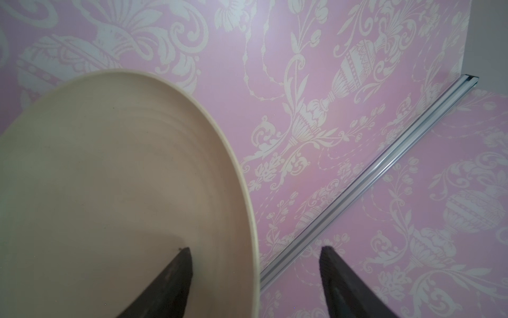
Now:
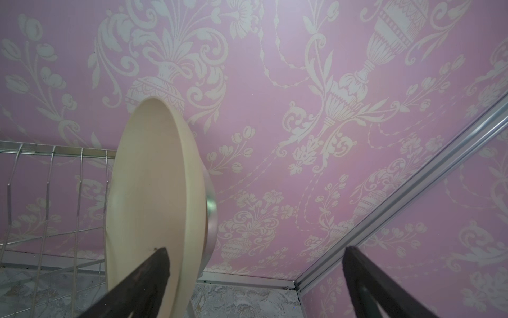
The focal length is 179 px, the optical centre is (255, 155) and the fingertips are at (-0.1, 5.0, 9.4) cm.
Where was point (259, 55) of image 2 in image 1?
[242, 57]
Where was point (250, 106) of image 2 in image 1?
[221, 112]
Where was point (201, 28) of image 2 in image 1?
[177, 0]
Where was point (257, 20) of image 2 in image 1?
[247, 17]
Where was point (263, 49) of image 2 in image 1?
[247, 52]
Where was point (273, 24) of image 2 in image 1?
[262, 29]
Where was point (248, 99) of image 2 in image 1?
[220, 104]
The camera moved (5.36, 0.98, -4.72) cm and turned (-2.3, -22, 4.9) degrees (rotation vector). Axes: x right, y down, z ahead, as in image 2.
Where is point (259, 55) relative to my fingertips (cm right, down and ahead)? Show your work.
In image 1: (242, 57)
Lens distortion: small
Corrected for the turn = (242, 57) rotated by (2.3, 22, -4.9) degrees = (304, 42)
Parallax in x = 304 − 259 = 45 px
Pixels from centre = 304 − 255 = 49 px
Depth = (focal length × move right − pixels from centre × move ahead) / parallax = (179 × 5.36 − 49 × (-4.72)) / 45 = (959.44 − (-231.28)) / 45 = 1190.72 / 45 = 26.5 cm
Right of the camera ≈ 0.6 cm
Down from the camera ≈ -13.9 cm
From the fingertips = (right, down, depth) − fingertips = (0.6, -13.9, 26.5) − (-0.1, 5.0, 9.4) = (0.7, -18.9, 17.1) cm
Would the fingertips close on that exact spot? no
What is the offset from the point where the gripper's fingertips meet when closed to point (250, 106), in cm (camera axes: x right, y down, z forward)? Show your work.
In image 1: (221, 112)
Lens distortion: small
Corrected for the turn = (221, 112) rotated by (2.3, 22, -4.9) degrees = (287, 104)
Parallax in x = 287 − 250 = 37 px
Pixels from centre = 287 − 255 = 32 px
Depth = (focal length × move right − pixels from centre × move ahead) / parallax = (179 × 5.36 − 32 × (-4.72)) / 37 = (959.44 − (-151.04)) / 37 = 1110.48 / 37 = 30.0 cm
Right of the camera ≈ -0.8 cm
Down from the camera ≈ -7.6 cm
From the fingertips = (right, down, depth) − fingertips = (-0.8, -7.6, 30.0) − (-0.1, 5.0, 9.4) = (-0.7, -12.6, 20.6) cm
Would the fingertips close on that exact spot? no
